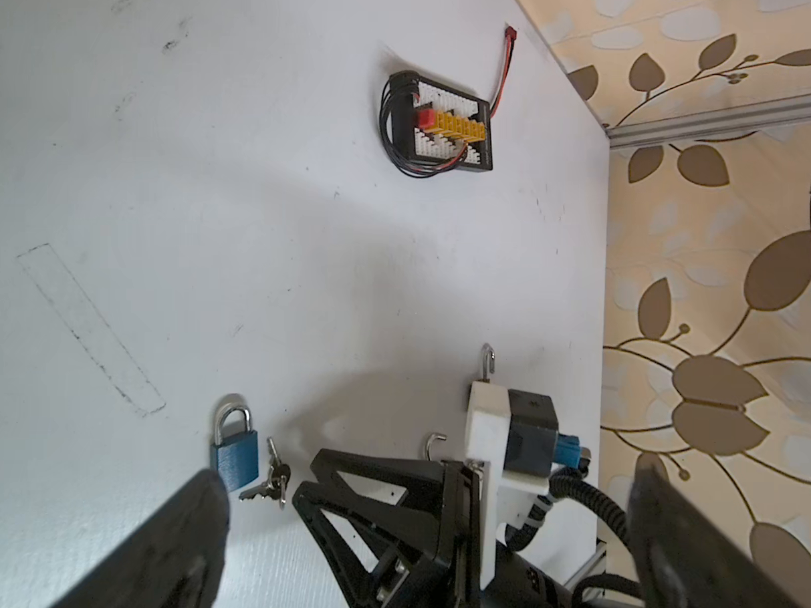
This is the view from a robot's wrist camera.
Where does the small blue padlock @ (238,448) sit laterally compared with the fingertips?
=> Around 104 millimetres left.
How far back from the lens is the small blue padlock @ (238,448)?
=> I'd say 246 millimetres.
